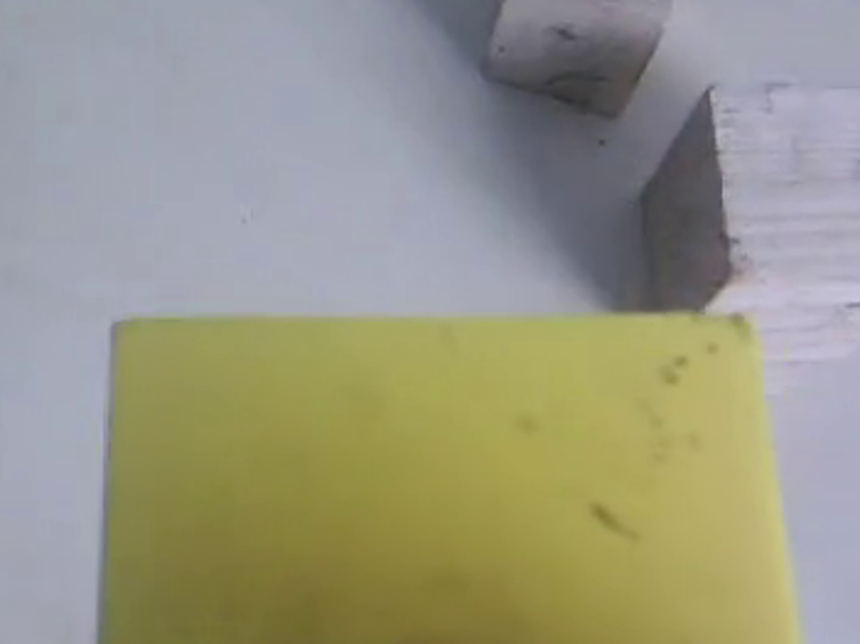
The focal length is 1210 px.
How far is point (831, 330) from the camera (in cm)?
29.1
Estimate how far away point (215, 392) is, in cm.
10.5
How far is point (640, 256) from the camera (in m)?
0.314
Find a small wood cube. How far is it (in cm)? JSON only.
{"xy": [787, 205], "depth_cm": 26.7}
